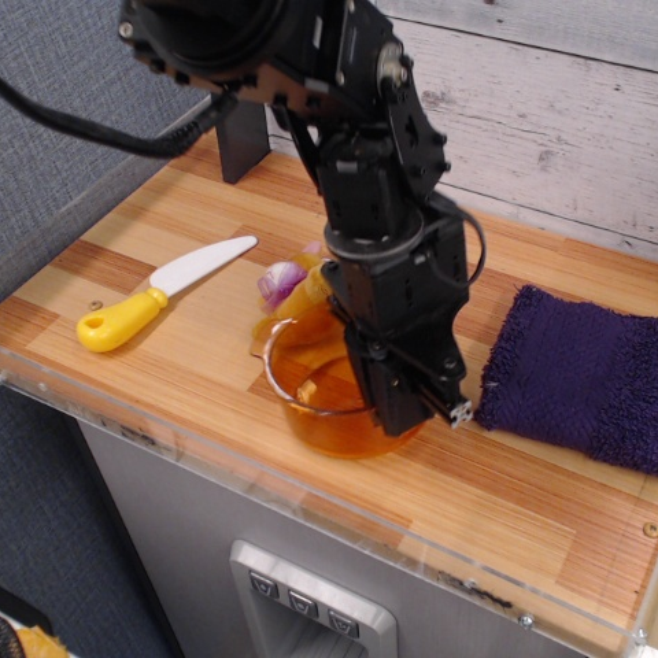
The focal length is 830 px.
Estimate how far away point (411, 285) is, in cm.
34.0
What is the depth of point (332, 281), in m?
0.381
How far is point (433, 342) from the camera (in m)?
0.341
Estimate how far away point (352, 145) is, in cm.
31.1
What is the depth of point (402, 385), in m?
0.359
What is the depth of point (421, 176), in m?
0.312
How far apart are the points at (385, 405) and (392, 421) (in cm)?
0.9
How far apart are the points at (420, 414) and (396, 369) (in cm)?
4.6
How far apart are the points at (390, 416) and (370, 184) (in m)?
0.118
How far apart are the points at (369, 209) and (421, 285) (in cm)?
4.7
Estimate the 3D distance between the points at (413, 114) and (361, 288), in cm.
7.7
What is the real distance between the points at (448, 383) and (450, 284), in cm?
4.6
